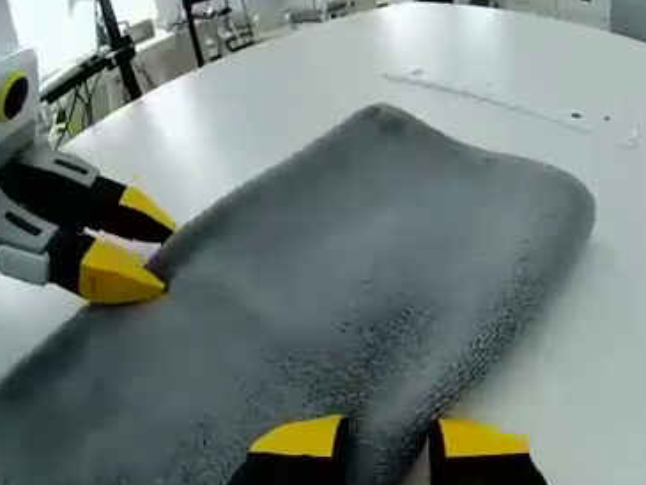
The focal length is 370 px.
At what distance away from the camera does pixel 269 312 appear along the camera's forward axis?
0.161 m

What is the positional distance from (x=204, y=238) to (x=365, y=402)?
129 mm

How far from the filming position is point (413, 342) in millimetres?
132

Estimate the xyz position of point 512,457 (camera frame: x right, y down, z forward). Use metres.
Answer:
(0.045, 0.054, 0.073)

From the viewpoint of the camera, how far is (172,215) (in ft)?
0.897

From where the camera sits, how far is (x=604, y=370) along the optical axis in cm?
11.7

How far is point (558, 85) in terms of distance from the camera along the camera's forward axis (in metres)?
0.329

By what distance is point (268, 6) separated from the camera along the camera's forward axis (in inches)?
160.09

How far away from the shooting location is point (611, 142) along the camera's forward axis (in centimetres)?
23.3

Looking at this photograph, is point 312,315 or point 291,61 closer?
point 312,315

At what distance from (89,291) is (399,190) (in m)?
0.176

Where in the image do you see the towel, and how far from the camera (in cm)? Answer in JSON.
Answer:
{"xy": [324, 264], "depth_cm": 17.3}

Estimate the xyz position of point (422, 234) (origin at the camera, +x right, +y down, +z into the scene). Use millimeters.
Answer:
(46, -4, 171)

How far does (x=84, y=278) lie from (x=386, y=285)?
5.95 inches

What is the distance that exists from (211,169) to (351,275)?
201 mm

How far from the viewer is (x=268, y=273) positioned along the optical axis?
17.8 cm

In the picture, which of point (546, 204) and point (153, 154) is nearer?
point (546, 204)

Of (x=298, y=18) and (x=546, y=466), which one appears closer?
(x=546, y=466)
